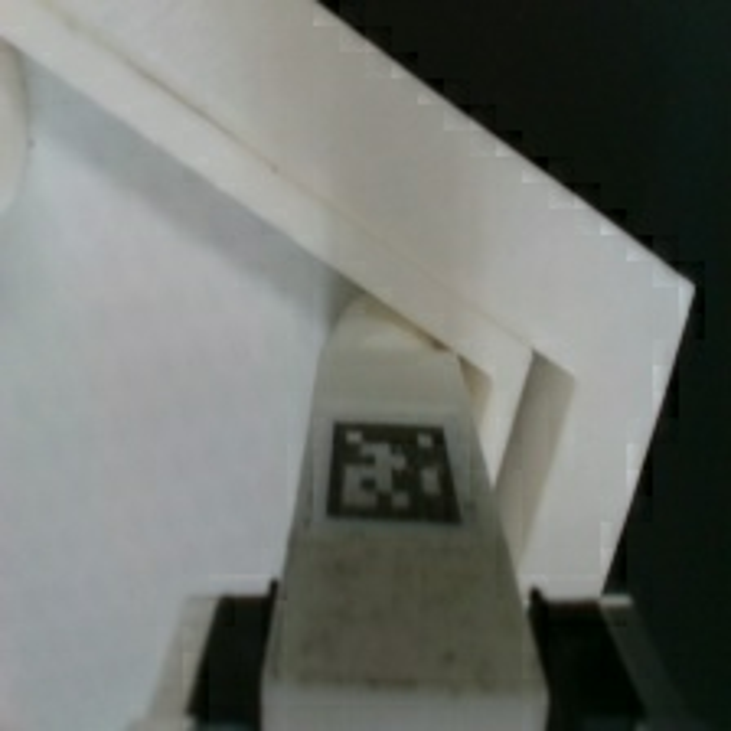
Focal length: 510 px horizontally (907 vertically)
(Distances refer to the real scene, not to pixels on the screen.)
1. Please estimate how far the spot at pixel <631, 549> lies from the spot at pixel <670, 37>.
8.2 centimetres
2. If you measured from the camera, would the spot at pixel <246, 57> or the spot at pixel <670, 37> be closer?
the spot at pixel <246, 57>
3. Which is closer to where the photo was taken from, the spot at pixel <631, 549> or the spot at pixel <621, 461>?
the spot at pixel <621, 461>
